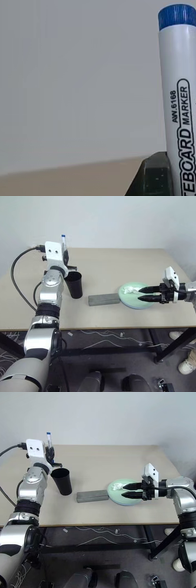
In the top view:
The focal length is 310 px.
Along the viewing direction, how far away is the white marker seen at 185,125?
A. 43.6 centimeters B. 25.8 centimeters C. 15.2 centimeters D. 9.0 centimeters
D. 9.0 centimeters
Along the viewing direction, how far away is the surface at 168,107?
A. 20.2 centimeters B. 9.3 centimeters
B. 9.3 centimeters
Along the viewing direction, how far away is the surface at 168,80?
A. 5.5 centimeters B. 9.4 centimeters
B. 9.4 centimeters
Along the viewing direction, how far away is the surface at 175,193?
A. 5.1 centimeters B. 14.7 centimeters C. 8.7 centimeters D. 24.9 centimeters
C. 8.7 centimeters
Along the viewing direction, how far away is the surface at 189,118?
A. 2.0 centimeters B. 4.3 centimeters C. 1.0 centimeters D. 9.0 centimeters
D. 9.0 centimeters
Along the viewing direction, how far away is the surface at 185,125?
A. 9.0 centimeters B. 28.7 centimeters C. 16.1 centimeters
A. 9.0 centimeters
